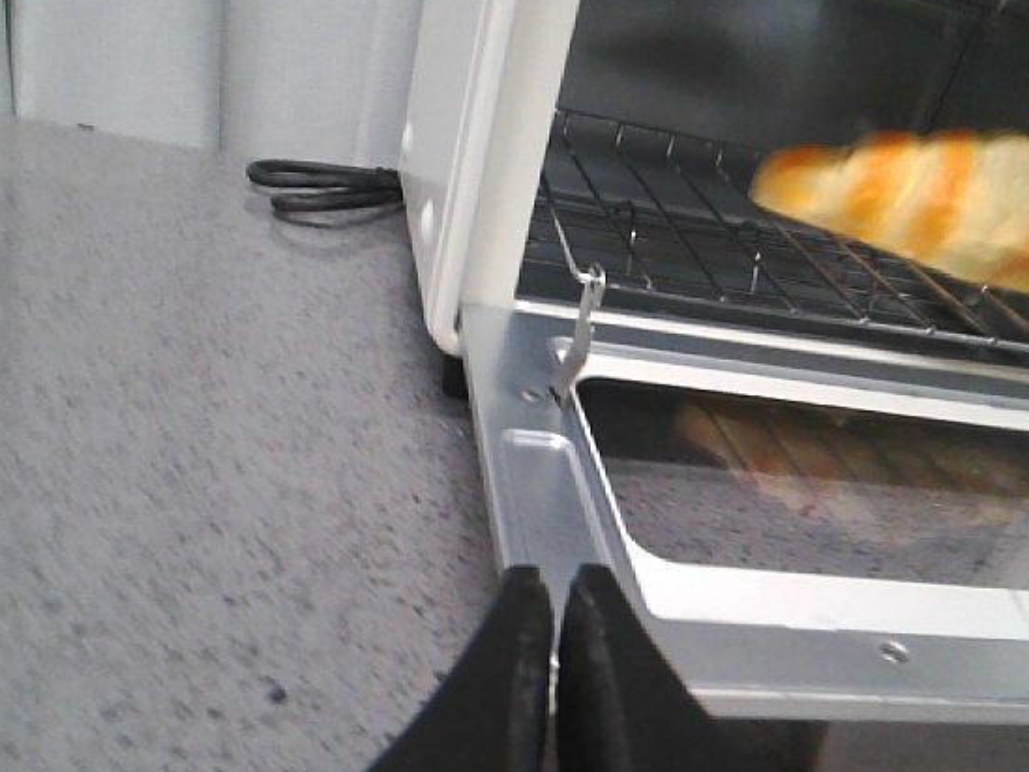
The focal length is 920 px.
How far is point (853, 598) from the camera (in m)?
0.21
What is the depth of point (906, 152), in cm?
32.5
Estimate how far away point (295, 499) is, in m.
0.26
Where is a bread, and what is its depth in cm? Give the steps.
Position in the image: (983, 207)
Opposite edges: (949, 273), (973, 134)
Size in pixels = √((973 - 949)² + (273 - 134)²) = 141 px
Physical size ≈ 5.0 cm
Depth = focal length × physical size / size in pixels = 920 × 5.0 / 141 = 32.6 cm
